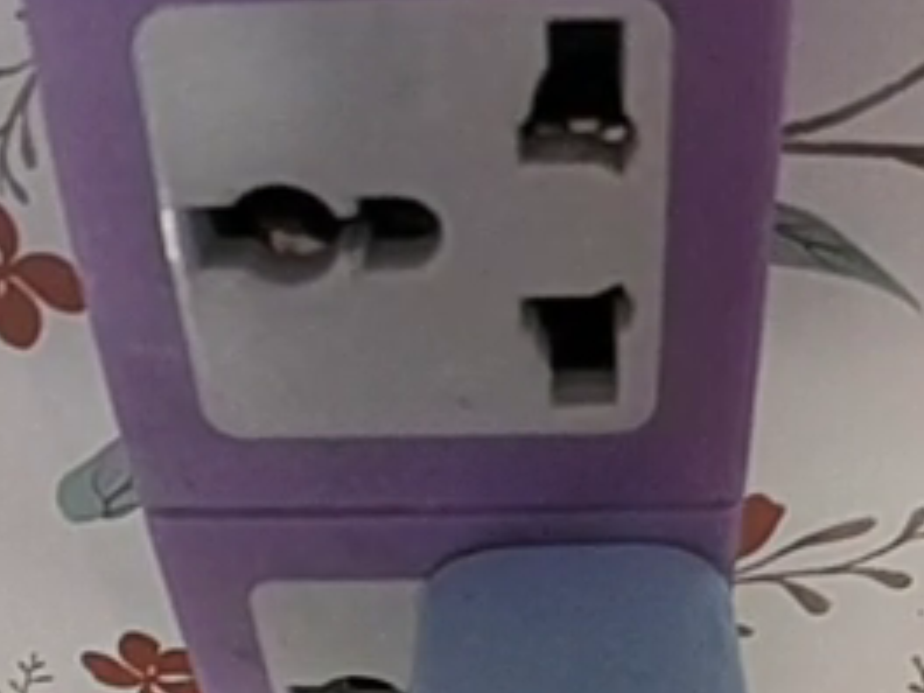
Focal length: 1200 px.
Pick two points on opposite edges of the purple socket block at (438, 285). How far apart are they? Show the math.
Physical size ~ 4.9 cm
Edges: (104, 356), (771, 215)
Size in the image = sqrt((771 - 104)**2 + (356 - 215)**2) = 682 px
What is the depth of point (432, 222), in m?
0.08
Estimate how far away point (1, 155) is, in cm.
10.7
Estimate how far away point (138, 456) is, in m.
0.09
